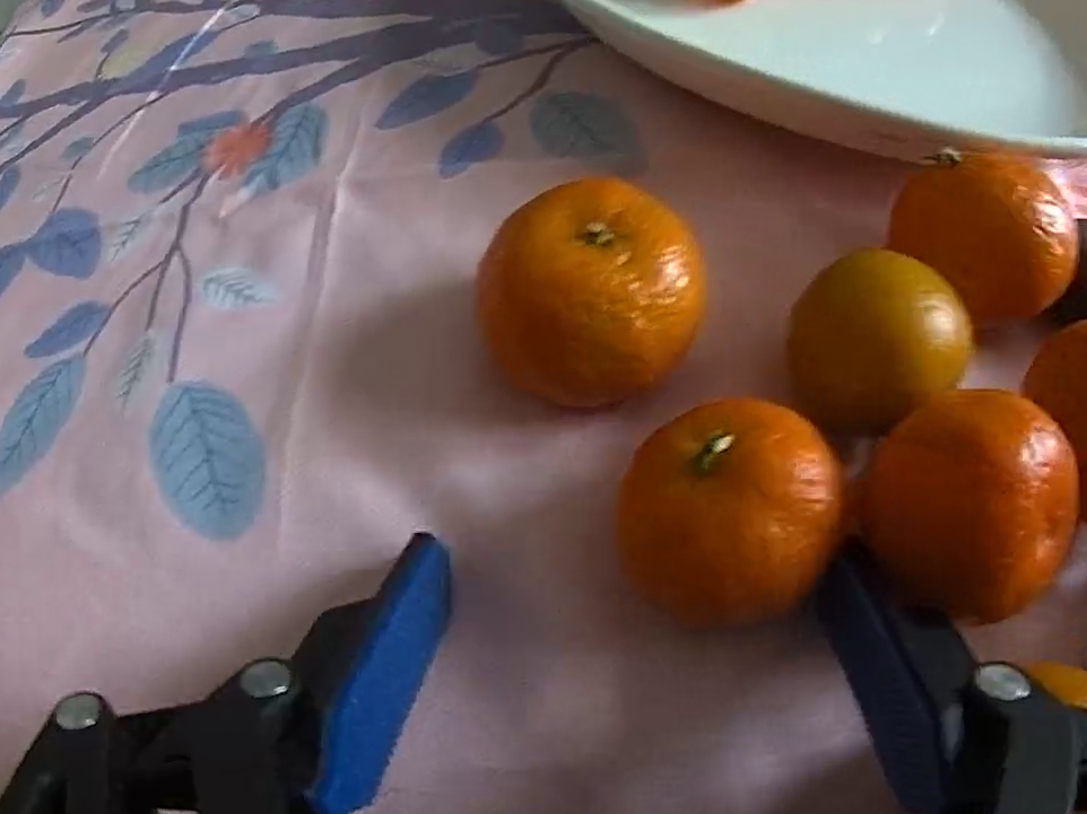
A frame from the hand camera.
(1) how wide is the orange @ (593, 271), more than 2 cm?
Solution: Yes.
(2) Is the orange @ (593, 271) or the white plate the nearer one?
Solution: The orange is the nearer one.
